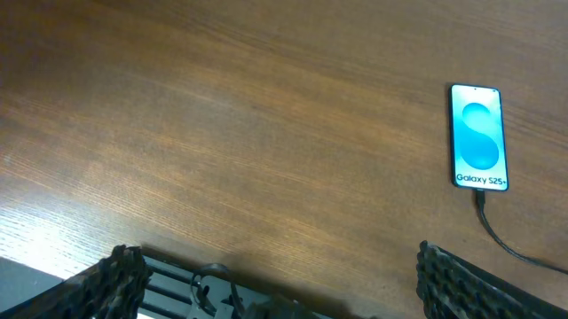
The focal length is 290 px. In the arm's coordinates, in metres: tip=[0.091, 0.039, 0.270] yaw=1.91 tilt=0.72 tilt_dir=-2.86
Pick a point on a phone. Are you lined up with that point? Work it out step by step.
Phone: at (480, 173)
Spot straight below the gripper: (272, 244)
Error right in the image ≈ 0.288 m
Error up in the image ≈ 0.098 m
Image right, in the arm's axes = (cos(yaw), sin(yaw)) = (cos(1.91), sin(1.91)) = (-0.333, 0.943)
Image up, in the arm's axes = (-sin(yaw), cos(yaw)) = (-0.943, -0.333)
Move = error right × image right + error up × image up = 0.288 × (-0.333, 0.943) + 0.098 × (-0.943, -0.333) = (-0.188, 0.239) m
New position = tip + move = (0.091, 0.039) + (-0.188, 0.239) = (-0.097, 0.278) m
Length of the move = √((-0.188)² + 0.239²) = 0.304 m
Lined up (within 0.02 m)? 0.304 ≥ 0.02, so no
